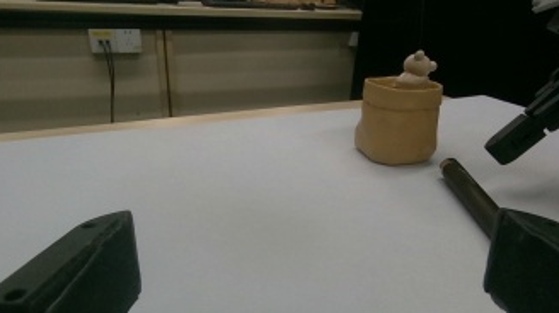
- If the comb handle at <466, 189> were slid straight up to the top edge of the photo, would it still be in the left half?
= no
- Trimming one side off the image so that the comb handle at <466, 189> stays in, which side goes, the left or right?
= left
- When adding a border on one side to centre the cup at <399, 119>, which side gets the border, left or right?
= right
